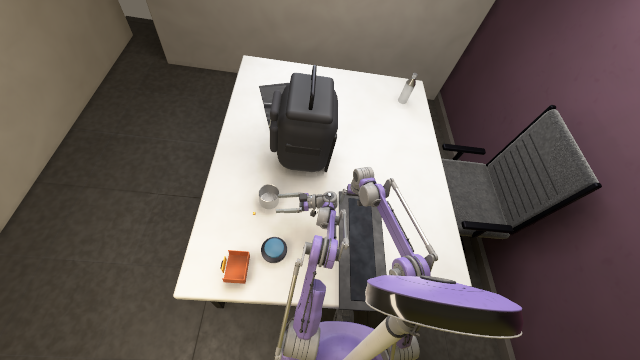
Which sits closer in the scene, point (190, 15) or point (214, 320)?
point (214, 320)

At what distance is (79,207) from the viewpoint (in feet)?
6.959

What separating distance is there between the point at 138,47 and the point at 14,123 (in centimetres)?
157.2

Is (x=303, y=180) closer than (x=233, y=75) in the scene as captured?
Yes

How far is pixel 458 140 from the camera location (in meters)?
2.833

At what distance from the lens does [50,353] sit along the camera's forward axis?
1.655 meters

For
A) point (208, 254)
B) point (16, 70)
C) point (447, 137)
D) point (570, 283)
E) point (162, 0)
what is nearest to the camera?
point (208, 254)

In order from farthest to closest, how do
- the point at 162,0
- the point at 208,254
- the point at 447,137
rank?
the point at 447,137, the point at 162,0, the point at 208,254

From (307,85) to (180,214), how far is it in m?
1.484

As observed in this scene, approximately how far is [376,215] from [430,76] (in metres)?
2.169

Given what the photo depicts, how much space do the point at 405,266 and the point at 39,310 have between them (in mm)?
2228

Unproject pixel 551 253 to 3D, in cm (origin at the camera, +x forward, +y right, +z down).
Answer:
(172.5, 139.1, 44.2)

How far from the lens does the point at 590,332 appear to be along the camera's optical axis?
1.467 m

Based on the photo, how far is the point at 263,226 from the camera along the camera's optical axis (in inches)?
57.60

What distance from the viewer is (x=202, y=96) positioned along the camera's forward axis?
2.877 metres

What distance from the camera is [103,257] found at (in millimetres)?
1964

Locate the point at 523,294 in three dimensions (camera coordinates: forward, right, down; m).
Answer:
(1.893, 1.341, 0.755)

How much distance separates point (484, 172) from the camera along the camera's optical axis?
211.1 cm

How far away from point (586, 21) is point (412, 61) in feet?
4.712

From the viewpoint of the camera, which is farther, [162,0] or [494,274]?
[162,0]

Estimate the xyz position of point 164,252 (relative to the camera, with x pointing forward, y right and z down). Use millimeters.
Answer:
(2036, -1103, 514)

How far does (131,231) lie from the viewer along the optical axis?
2082mm

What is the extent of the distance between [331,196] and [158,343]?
145.6 centimetres
